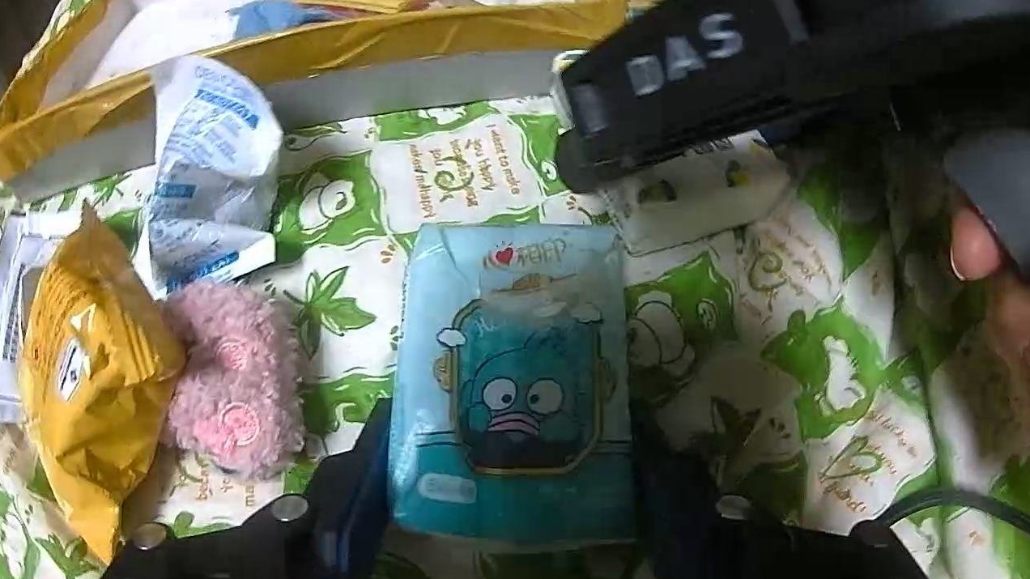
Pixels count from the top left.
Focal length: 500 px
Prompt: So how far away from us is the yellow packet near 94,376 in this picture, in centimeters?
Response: Around 8 cm.

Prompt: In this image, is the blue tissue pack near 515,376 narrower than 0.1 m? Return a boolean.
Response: True

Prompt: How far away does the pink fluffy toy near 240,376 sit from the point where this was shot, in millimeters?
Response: Around 100 mm.

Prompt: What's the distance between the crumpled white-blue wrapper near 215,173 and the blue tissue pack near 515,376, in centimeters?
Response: Around 10 cm.

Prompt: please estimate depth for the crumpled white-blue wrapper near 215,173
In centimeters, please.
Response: Around 12 cm.

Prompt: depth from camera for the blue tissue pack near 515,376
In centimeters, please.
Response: Around 10 cm.

